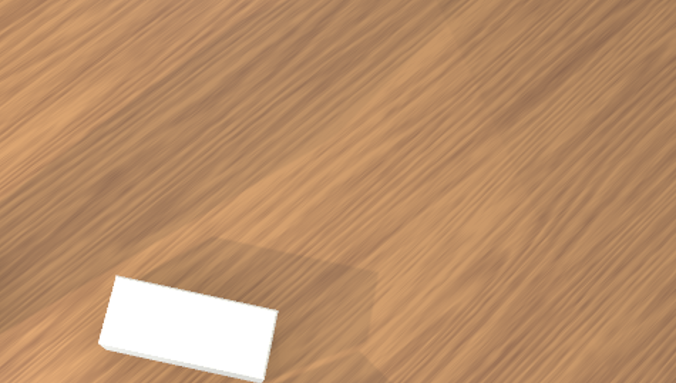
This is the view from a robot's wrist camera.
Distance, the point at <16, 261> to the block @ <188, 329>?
Around 127mm, point to point.

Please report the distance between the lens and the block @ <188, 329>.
Roughly 431mm from the viewpoint.

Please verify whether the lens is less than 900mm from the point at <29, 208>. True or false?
true

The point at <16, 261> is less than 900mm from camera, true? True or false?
true

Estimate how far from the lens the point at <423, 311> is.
About 493mm from the camera.

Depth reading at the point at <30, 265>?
Maybe 462mm.

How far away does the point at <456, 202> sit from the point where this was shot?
It's 521mm away.

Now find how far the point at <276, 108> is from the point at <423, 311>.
I get 168mm.

